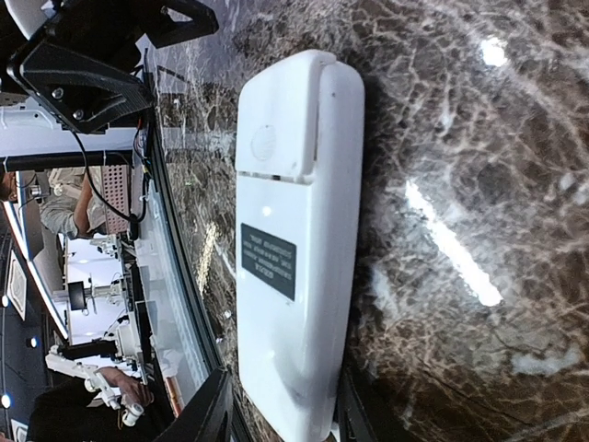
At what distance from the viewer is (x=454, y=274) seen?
63mm

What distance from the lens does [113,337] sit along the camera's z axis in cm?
87.2

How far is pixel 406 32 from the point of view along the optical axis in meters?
0.066

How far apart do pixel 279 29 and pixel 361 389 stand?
0.443ft

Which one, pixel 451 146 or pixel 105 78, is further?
pixel 105 78

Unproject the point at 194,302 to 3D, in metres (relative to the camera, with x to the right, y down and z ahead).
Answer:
(-0.082, 0.073, 0.271)

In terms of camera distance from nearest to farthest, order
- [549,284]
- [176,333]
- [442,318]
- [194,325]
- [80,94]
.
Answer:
[549,284] < [442,318] < [80,94] < [194,325] < [176,333]

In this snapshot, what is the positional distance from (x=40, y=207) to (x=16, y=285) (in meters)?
4.293

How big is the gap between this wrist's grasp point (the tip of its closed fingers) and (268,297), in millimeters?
29

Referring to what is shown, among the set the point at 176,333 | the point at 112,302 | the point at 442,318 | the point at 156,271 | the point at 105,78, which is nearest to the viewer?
the point at 442,318

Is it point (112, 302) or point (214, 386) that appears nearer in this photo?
point (214, 386)

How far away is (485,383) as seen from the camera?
55 mm

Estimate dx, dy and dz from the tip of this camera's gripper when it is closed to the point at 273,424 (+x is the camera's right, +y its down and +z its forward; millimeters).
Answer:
(-5, 28, 14)

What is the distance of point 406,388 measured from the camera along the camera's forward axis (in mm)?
75

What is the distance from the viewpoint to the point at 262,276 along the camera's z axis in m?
0.102

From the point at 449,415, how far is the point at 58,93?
0.723ft

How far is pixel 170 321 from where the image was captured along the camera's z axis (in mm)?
382

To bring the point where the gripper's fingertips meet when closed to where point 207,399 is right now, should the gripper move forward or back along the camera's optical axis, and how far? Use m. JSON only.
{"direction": "back", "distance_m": 0.021}

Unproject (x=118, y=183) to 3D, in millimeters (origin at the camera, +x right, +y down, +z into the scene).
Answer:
(-475, -107, 805)

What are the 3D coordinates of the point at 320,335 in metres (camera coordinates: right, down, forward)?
(0.010, 0.032, 0.083)

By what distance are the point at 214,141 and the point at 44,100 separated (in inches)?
4.36

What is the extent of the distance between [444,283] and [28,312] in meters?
5.726

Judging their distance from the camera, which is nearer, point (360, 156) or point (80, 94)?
point (360, 156)

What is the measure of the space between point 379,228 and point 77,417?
1.109 m

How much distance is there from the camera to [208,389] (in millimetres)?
77

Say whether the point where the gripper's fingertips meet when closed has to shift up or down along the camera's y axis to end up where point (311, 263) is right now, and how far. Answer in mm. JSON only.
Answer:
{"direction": "up", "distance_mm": 41}

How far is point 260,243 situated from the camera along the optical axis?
0.101m
